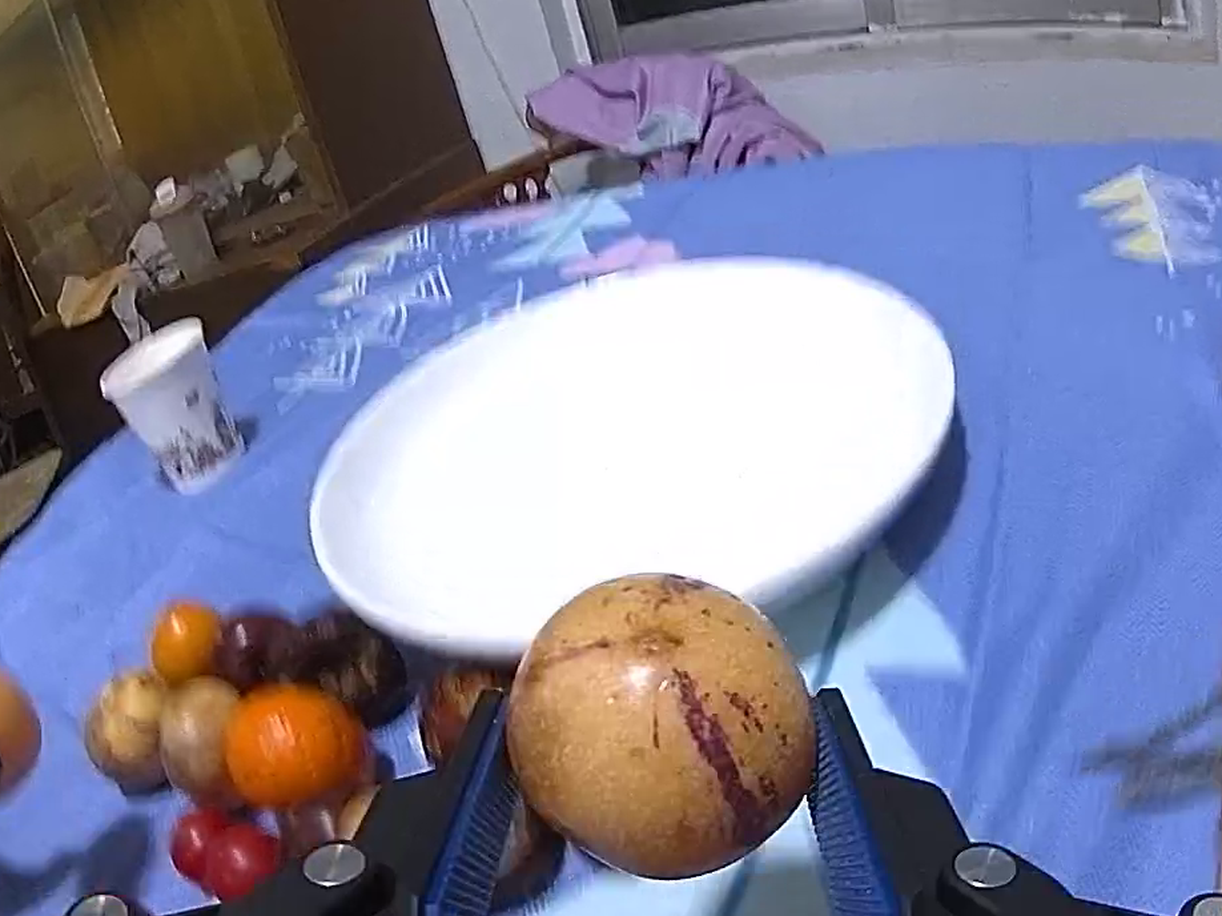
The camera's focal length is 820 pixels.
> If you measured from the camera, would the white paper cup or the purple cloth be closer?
the white paper cup
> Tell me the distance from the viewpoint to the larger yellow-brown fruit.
~9.8 centimetres
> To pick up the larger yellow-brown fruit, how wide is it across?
~4.2 centimetres
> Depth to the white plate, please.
~34.3 centimetres
